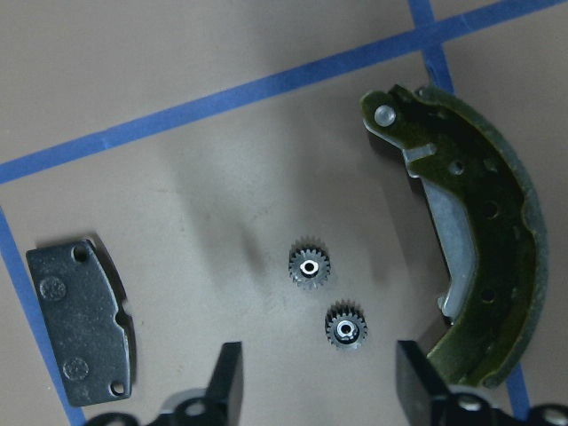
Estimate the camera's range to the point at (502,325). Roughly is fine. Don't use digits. Twenty centimetres.
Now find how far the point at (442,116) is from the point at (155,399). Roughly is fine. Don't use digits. Twenty-one centimetres.
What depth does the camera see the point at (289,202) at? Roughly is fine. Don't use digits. Twenty-one centimetres.
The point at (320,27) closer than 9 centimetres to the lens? No.
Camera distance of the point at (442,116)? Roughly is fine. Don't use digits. Eighteen centimetres.
